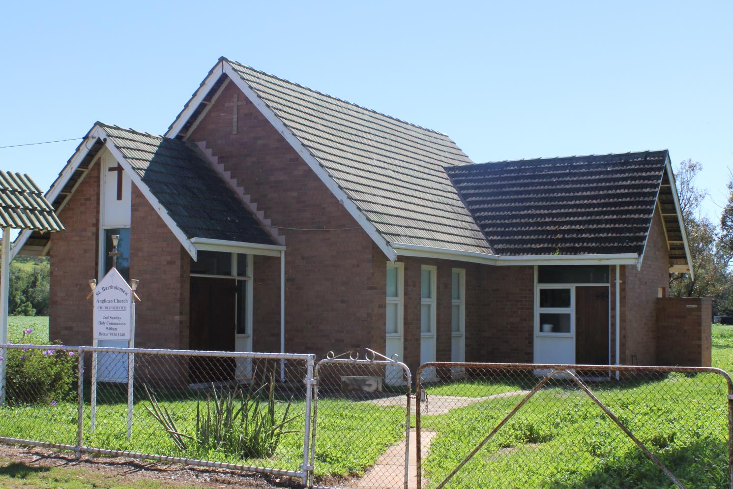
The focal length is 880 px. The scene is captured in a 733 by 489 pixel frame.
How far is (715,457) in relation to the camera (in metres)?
8.61

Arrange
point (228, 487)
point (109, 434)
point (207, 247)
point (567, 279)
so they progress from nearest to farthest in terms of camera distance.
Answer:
point (228, 487) → point (109, 434) → point (207, 247) → point (567, 279)

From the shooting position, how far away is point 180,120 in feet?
63.5

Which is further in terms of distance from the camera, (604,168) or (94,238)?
(604,168)

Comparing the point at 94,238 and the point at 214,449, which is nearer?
the point at 214,449

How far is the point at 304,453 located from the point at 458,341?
1183 cm

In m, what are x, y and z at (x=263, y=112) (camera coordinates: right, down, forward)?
(-2.17, -2.77, 18.50)

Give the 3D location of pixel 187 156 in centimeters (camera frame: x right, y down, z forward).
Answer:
(-384, -189, 1879)

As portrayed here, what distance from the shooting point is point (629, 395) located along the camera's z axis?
601 inches

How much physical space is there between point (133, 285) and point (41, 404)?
358 cm

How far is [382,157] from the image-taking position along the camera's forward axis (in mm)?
21050

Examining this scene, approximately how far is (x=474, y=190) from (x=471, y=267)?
10.1 ft

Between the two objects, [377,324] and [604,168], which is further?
[604,168]

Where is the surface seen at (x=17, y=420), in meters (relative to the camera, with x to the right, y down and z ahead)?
(-4.71, 2.38, 11.73)

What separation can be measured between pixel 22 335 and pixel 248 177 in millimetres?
5818

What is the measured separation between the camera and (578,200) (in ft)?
69.8

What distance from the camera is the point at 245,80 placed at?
1856 centimetres

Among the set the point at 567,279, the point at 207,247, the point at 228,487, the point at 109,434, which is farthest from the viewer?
the point at 567,279

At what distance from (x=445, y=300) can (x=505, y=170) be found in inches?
221

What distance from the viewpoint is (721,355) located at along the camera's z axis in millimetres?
27339

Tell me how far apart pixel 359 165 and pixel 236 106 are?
116 inches

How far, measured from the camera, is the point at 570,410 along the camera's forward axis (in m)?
13.1

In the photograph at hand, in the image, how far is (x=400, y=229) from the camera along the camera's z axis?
17.5 m
